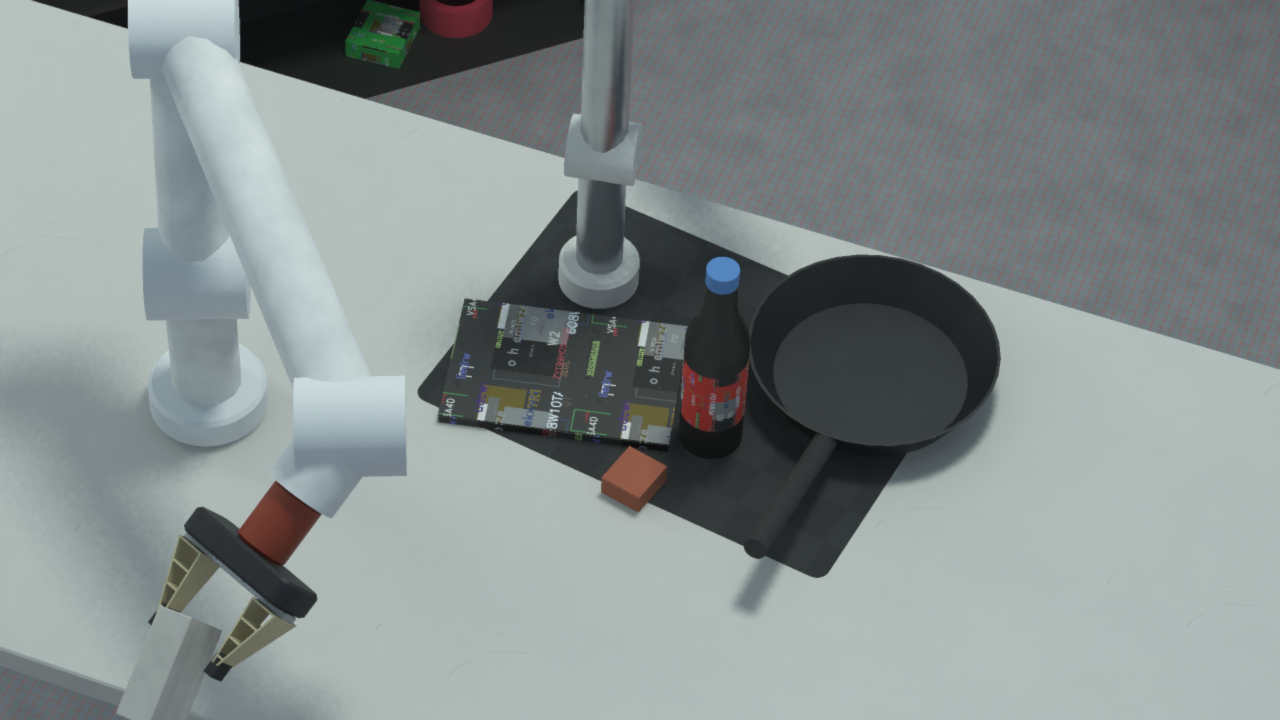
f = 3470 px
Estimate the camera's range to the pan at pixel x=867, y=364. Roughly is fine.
approximately 3.3 meters
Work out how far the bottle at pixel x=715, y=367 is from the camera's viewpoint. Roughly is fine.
approximately 3.1 meters
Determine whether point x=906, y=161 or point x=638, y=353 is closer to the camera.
point x=638, y=353
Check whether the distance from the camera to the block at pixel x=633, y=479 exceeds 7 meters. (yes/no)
no
